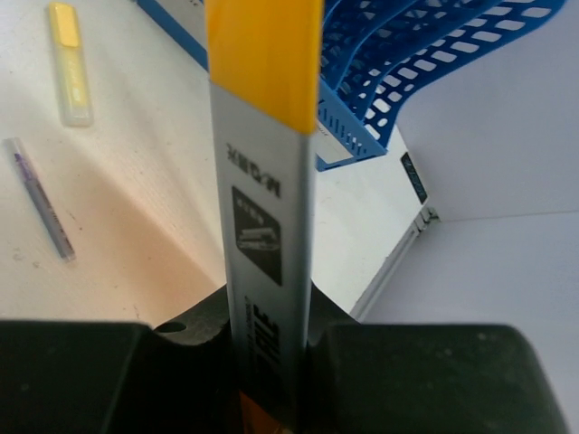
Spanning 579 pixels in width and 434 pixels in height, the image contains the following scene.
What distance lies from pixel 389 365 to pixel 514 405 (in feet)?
0.035

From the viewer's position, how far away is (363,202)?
606 mm

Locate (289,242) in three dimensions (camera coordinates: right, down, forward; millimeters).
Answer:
(0, 3, 56)

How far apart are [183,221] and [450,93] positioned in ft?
1.612

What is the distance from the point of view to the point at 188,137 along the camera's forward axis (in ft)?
1.380

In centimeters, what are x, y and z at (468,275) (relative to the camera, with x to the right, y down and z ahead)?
(30.0, 8.9, 59.3)

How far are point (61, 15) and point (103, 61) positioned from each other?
4.9cm

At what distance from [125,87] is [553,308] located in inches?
23.40

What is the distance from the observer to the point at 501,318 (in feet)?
1.613

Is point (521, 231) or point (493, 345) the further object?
point (521, 231)

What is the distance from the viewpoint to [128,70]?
1.259 feet

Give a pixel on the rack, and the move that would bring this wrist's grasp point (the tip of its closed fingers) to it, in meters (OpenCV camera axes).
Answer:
(380, 81), offset (0.124, -0.200, 0.310)

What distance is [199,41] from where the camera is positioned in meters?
0.402

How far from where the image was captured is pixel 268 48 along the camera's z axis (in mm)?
46

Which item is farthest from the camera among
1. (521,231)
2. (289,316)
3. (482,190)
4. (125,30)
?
(482,190)

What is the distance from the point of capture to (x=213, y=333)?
2.70 inches

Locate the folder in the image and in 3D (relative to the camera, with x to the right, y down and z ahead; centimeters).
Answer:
[262, 181], at (-0.4, -0.6, 5.4)

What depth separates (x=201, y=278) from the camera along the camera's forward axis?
416mm

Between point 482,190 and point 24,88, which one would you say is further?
point 482,190
